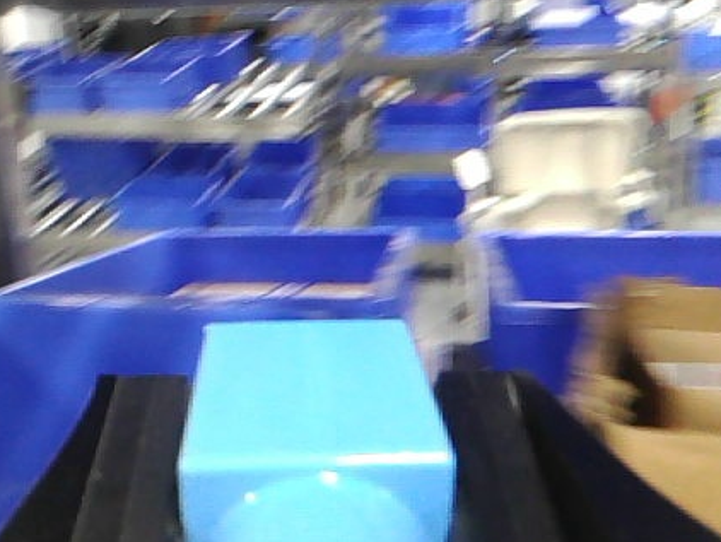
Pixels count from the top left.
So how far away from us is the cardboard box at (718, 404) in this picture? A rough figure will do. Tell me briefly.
Looks like 14 in.

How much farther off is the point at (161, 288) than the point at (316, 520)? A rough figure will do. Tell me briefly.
Looks like 39 in.

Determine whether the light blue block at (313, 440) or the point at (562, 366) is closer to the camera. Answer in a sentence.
The light blue block at (313, 440) is closer to the camera.

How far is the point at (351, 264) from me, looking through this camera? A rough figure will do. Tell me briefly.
Roughly 43 in.

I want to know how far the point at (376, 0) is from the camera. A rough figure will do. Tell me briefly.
38 in from the camera.

